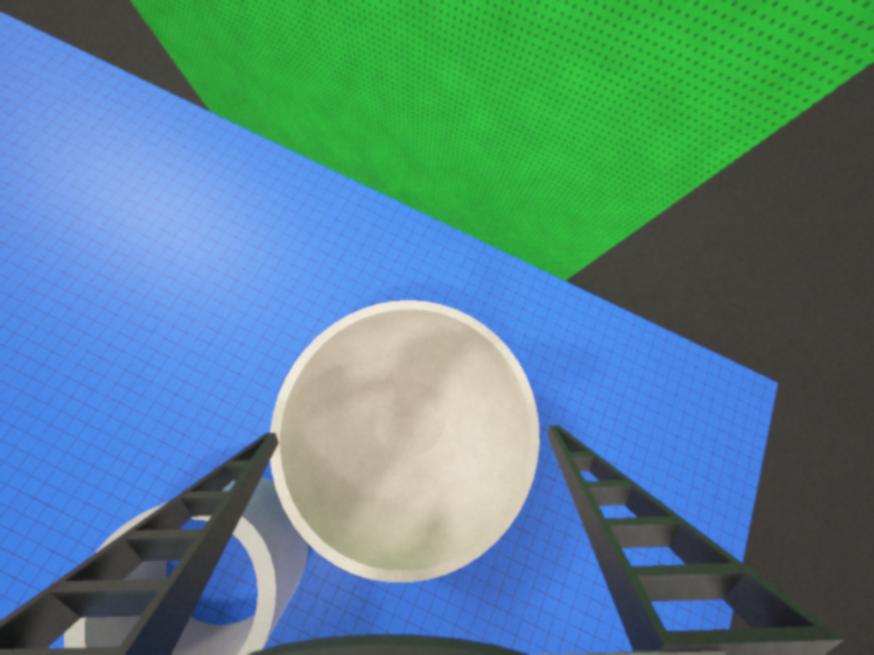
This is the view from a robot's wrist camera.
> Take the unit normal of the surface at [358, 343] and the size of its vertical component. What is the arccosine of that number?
~64°
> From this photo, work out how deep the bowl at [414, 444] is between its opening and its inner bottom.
~0.058 m
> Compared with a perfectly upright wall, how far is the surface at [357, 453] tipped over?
~52°
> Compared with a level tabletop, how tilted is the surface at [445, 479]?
~40°
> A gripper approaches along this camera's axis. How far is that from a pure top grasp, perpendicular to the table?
~13°
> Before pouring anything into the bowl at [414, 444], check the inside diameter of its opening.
~0.129 m
